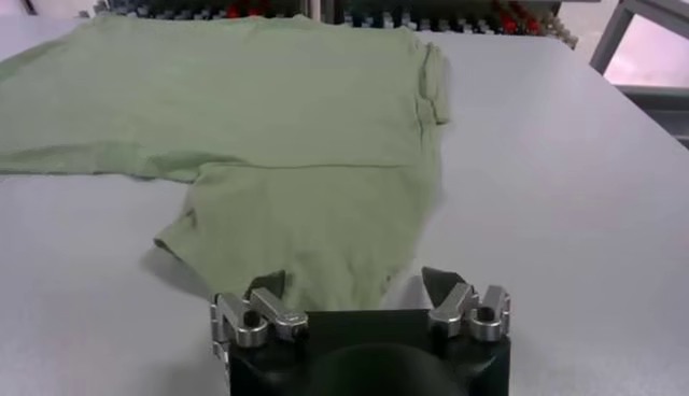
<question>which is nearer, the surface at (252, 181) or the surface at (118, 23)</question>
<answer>The surface at (252, 181).</answer>
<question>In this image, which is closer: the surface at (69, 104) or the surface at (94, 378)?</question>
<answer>The surface at (94, 378).</answer>
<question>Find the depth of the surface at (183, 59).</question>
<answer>18.9 inches.</answer>
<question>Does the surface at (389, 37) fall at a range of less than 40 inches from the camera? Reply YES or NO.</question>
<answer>YES.</answer>
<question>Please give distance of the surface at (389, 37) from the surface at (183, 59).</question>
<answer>12.0 inches.</answer>
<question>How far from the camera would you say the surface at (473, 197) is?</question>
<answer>11.5 inches.</answer>
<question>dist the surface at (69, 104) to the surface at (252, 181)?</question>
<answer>10.0 inches.</answer>
